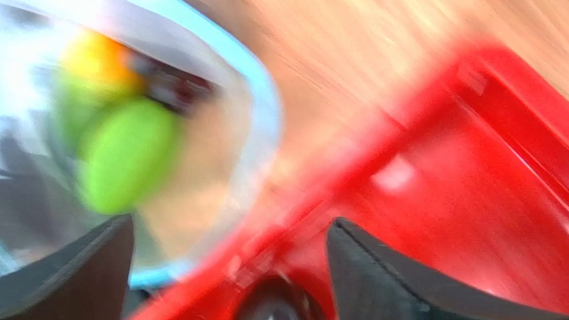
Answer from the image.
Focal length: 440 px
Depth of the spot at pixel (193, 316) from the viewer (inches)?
13.1 in.

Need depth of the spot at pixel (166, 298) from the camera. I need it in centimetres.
27.7 cm.

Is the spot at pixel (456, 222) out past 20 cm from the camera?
Yep.

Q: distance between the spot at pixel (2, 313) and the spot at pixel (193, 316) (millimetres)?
288 mm.

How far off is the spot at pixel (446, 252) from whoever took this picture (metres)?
0.299 m.

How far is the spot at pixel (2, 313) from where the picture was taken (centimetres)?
6.4 cm.

